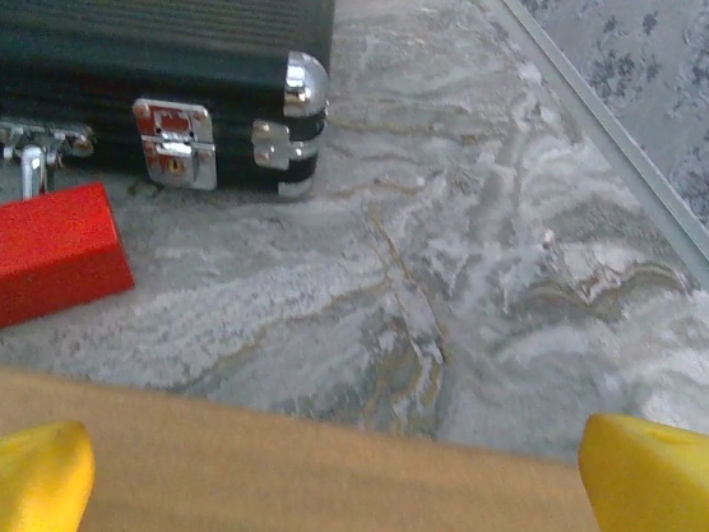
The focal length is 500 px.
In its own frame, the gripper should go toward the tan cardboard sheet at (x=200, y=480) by 3 cm left and 2 cm down.
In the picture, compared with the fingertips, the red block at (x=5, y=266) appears higher.
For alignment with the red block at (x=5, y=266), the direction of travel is left.
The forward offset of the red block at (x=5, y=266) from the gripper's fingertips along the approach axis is 7 cm.
